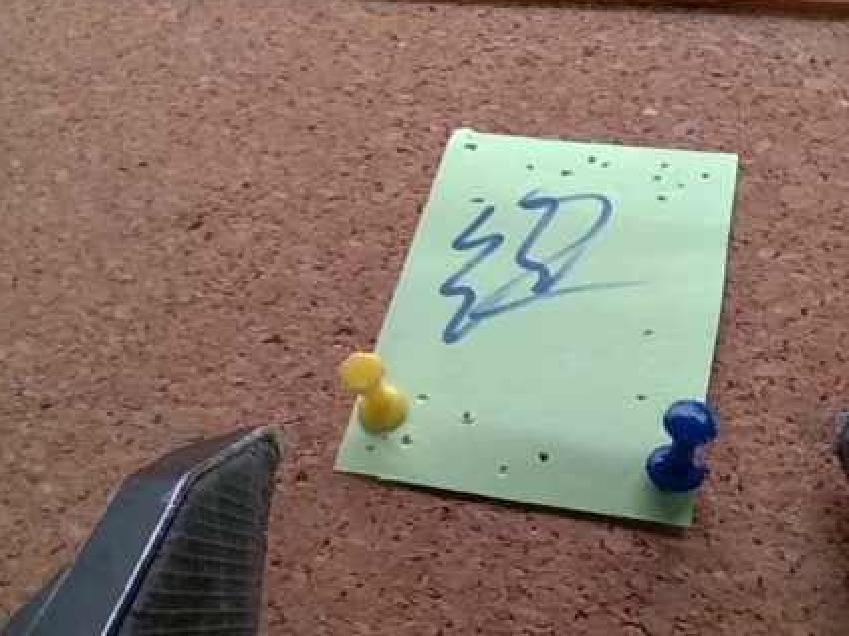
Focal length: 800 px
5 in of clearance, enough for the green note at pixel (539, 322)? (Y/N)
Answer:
Y
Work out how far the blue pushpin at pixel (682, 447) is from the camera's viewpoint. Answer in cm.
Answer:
Somewhere near 9.8 cm.
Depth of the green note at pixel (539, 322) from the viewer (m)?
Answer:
Roughly 0.126 m.
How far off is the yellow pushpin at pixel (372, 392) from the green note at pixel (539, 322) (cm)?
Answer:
3.0 cm
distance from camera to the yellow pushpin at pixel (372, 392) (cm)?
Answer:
I'd estimate 11.6 cm.
